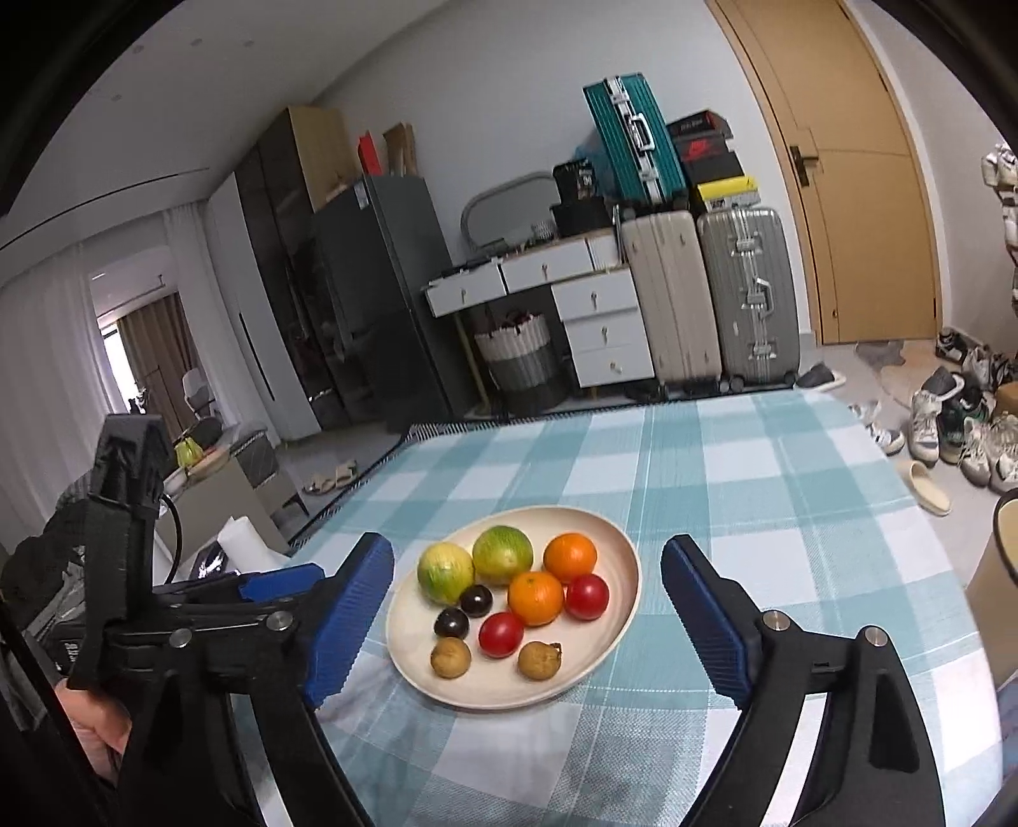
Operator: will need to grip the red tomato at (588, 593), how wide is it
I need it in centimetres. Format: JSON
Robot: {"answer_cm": 2.9}
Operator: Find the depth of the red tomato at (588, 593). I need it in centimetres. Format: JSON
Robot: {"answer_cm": 23.9}
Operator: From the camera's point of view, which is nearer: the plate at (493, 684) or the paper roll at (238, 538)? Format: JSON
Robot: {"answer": "plate"}
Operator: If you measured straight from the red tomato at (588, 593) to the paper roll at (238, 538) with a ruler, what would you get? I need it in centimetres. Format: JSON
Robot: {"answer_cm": 56.8}
